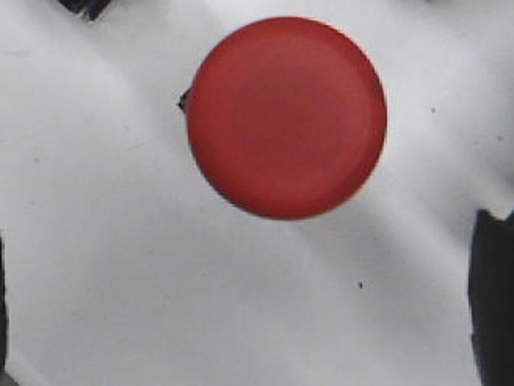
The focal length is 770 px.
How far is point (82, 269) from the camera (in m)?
0.21
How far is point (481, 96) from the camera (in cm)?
21.8
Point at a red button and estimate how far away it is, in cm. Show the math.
Location: (285, 102)
Endpoints: (255, 23), (318, 212)
Span in pixels = √((318 - 255)² + (212 - 23)²) = 199 px
True span ≈ 3.7 cm
Depth = focal length · true span / span in pixels = 770 · 3.7 / 199 = 14.3 cm
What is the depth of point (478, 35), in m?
0.22
